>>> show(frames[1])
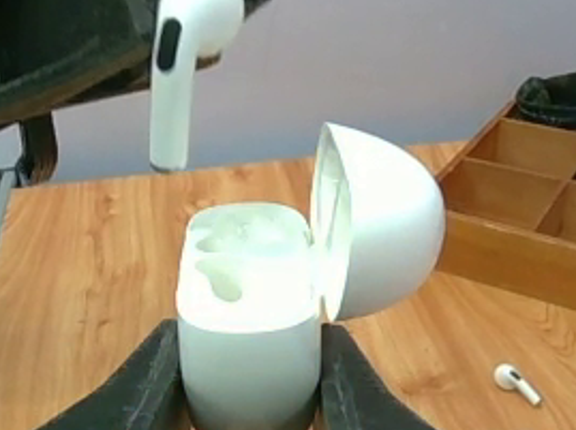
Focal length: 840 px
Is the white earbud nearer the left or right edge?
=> left
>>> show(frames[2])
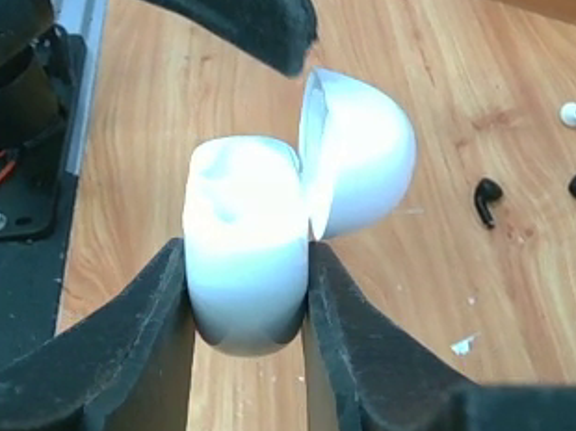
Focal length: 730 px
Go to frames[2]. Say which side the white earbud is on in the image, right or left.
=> right
